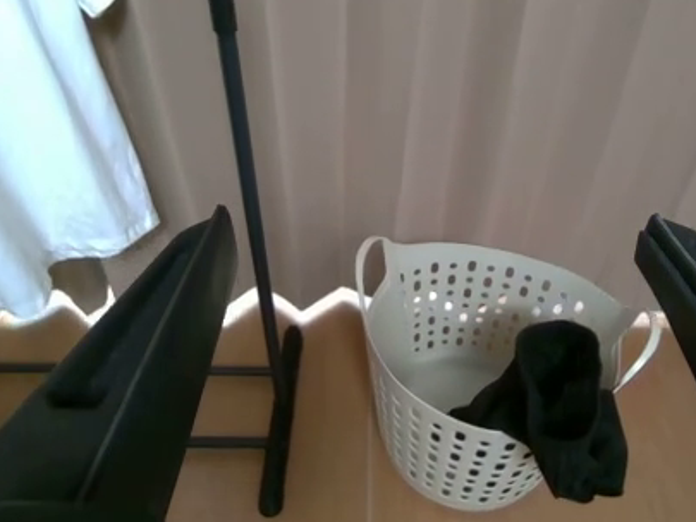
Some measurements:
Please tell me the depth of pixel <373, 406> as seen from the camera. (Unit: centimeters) 114 cm
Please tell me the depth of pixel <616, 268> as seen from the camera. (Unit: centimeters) 128 cm
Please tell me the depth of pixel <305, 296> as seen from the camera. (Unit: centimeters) 131 cm
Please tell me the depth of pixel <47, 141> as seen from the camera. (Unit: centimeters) 86 cm
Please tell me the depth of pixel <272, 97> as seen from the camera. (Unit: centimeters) 97 cm
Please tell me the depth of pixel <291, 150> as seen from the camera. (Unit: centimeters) 105 cm
